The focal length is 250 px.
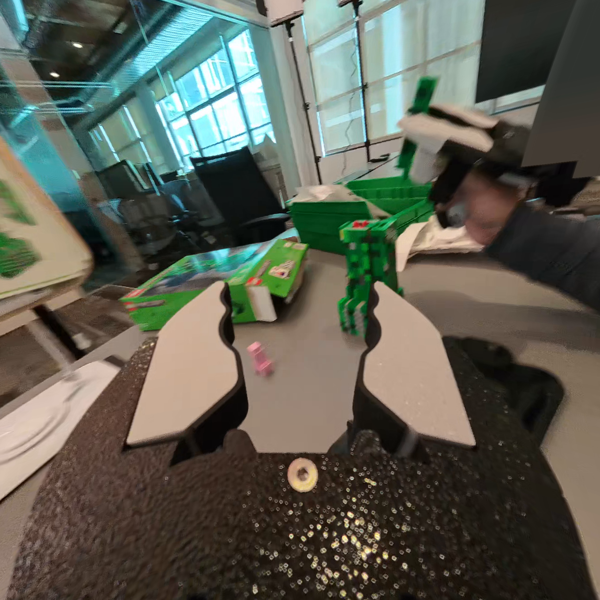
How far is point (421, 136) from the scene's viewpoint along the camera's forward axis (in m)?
0.251

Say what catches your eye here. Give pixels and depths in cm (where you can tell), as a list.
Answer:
- panel (422, 97): 24.8 cm
- green lego box (208, 280)

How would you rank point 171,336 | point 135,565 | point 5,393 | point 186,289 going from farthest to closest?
point 5,393 > point 186,289 > point 171,336 > point 135,565

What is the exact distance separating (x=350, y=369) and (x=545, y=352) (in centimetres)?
19.9

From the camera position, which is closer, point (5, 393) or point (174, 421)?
point (174, 421)

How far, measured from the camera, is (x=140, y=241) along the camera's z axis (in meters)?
2.908

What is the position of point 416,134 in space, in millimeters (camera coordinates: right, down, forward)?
(117, -167, 253)

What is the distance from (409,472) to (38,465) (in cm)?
41.6

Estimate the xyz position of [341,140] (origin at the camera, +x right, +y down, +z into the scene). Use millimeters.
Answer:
(653, -2491, 3939)

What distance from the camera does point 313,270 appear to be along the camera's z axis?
0.574 m

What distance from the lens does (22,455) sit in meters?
0.299

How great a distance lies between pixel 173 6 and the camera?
3.034 m

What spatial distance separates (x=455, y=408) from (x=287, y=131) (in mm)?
4713

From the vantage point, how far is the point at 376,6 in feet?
9.760

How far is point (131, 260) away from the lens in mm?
3305

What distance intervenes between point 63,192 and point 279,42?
3.327m

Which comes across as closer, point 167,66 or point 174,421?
point 174,421

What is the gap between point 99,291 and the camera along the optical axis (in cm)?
318.8
